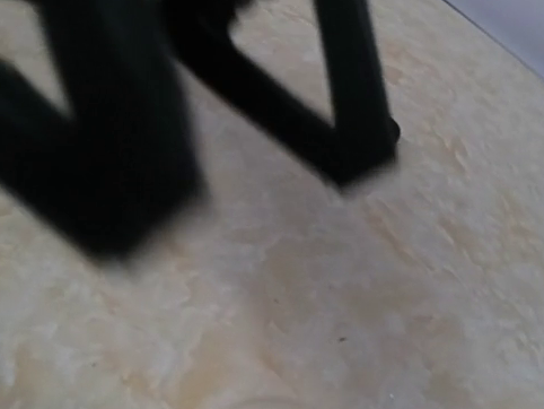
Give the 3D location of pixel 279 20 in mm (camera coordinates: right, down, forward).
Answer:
(7, -189, 580)

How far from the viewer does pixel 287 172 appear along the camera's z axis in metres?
0.422

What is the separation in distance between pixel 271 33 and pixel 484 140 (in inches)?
9.09

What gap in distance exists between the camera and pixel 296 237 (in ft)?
1.242

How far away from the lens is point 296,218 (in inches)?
15.38

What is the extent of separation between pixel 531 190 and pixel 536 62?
270 millimetres

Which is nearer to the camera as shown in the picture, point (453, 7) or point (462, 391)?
point (462, 391)

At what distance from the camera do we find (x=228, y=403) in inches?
11.41

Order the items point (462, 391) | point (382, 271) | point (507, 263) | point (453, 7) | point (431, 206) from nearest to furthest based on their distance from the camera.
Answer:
1. point (462, 391)
2. point (382, 271)
3. point (507, 263)
4. point (431, 206)
5. point (453, 7)

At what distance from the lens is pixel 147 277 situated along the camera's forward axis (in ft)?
1.106

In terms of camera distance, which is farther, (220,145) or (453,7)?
(453,7)

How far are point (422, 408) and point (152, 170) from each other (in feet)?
0.965

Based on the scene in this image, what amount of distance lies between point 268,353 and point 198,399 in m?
0.049

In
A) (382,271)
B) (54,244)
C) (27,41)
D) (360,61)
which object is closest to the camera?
(360,61)

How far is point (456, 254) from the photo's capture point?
1.289 feet

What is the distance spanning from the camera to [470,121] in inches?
20.22

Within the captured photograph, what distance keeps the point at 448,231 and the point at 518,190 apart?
9.6cm

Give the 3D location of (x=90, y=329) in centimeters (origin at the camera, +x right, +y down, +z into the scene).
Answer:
(-10.0, 6.8, 30.6)

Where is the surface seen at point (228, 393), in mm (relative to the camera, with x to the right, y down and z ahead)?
(-23, 100, 294)

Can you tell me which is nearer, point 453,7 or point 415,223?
point 415,223

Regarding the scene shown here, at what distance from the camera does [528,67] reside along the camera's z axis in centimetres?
66.0

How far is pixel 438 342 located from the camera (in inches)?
13.34

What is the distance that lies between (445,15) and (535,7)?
110 millimetres
